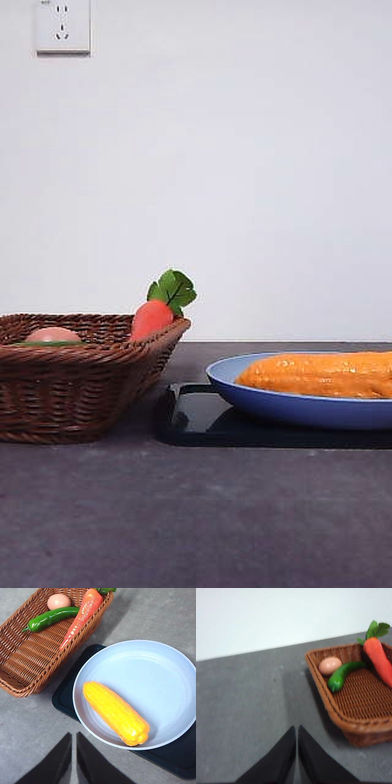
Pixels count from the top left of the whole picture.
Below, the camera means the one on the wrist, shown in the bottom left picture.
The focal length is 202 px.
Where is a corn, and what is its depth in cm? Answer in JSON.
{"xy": [116, 712], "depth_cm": 29.6}
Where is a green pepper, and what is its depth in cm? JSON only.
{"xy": [51, 618], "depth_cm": 47.2}
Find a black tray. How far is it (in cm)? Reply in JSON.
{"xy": [195, 757], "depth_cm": 27.8}
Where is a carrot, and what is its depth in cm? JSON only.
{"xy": [81, 618], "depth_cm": 40.8}
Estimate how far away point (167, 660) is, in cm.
34.9
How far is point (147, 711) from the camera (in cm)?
32.5
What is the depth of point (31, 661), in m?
0.45
